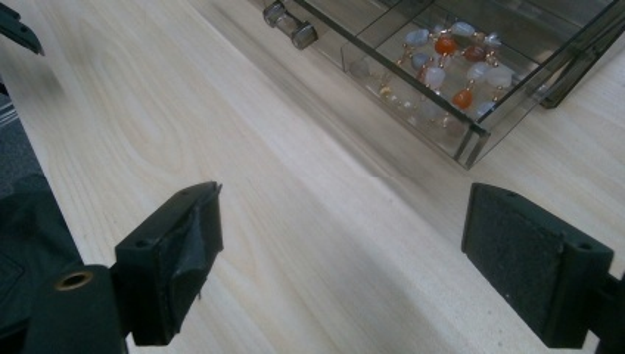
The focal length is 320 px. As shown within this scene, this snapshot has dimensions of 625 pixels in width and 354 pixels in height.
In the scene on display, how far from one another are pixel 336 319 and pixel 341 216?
0.047 meters

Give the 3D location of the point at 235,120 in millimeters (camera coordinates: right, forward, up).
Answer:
(-46, 193, 34)

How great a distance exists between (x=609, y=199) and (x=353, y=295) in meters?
0.133

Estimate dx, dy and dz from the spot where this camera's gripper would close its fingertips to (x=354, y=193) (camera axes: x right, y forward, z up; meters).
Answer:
(0.013, 0.052, -0.002)

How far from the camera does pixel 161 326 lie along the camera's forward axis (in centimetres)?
6.6

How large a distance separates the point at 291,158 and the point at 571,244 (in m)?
0.133

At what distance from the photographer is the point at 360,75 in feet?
0.508

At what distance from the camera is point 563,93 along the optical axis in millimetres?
167

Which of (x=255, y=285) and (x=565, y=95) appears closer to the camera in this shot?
(x=255, y=285)

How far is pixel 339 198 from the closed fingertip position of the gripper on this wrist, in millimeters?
52

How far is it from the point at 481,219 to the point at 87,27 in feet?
0.981

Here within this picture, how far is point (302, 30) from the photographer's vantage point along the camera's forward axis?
0.529 feet

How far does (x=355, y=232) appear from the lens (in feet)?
0.510

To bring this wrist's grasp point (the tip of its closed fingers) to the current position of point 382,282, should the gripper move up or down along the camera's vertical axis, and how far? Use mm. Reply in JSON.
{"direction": "down", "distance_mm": 41}

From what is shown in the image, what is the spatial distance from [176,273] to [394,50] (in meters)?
0.172

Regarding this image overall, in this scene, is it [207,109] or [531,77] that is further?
[207,109]

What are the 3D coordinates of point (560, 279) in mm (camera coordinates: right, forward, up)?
(50, 64, -21)

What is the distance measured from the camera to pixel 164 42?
23.1 cm

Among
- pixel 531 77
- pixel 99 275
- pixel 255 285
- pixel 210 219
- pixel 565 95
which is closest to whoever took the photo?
pixel 99 275

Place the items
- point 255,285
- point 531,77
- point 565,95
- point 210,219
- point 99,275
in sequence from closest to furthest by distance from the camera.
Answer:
point 99,275 → point 210,219 → point 531,77 → point 255,285 → point 565,95

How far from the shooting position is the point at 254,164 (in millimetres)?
177

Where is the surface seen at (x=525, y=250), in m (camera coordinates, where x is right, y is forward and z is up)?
(0.049, 0.073, -0.017)

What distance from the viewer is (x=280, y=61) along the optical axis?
0.700 ft

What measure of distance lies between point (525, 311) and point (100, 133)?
224 millimetres

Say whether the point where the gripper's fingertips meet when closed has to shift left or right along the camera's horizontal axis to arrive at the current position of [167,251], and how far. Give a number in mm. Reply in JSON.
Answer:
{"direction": "left", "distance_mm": 39}

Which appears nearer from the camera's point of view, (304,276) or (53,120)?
(304,276)

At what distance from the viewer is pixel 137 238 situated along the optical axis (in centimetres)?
6.5
